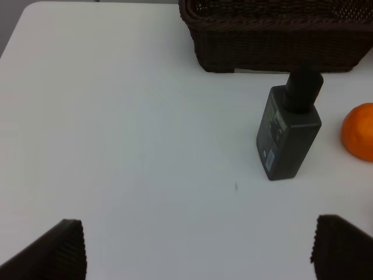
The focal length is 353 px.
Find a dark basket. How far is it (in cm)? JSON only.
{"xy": [274, 40], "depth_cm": 48.2}
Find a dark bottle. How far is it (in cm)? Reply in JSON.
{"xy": [288, 137], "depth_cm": 36.4}
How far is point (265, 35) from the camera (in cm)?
47.4
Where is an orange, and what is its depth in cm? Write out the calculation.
Pixel: (360, 131)
Edges: (357, 107), (357, 157)
Size in the image = 157 - 107 = 50 px
True size ~ 6.4 cm
Depth = focal length * true size / size in the image = 353 * 6.4 / 50 = 45.2 cm
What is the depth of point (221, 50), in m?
0.506
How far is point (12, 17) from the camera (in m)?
0.698
